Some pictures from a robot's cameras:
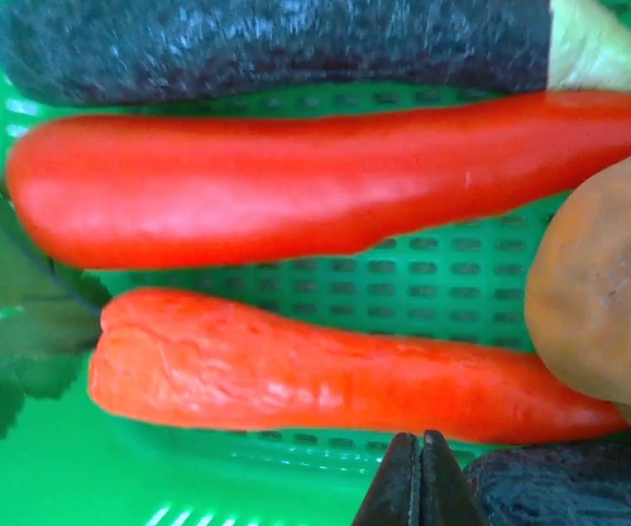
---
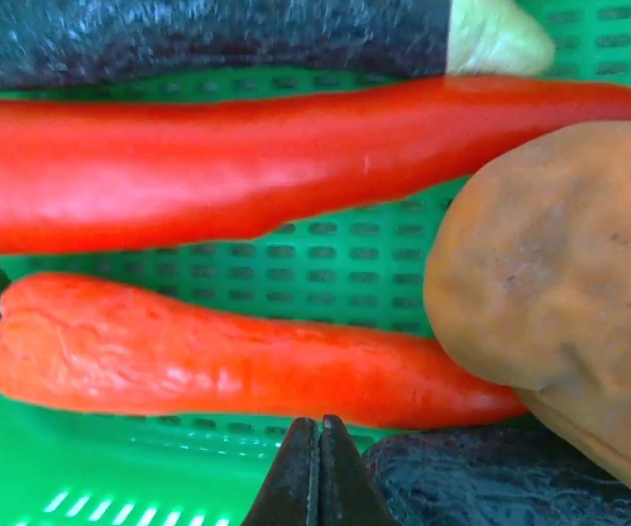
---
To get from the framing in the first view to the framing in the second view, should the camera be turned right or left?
right
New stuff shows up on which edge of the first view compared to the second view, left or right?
left
